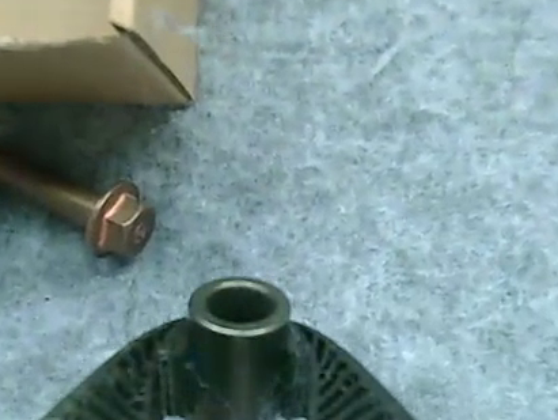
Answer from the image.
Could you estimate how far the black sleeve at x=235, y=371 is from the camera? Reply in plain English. Looks like 10.8 cm.
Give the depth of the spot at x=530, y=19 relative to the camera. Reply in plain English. Around 15.4 cm.
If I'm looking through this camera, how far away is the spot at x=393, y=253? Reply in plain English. Looks like 15.3 cm.
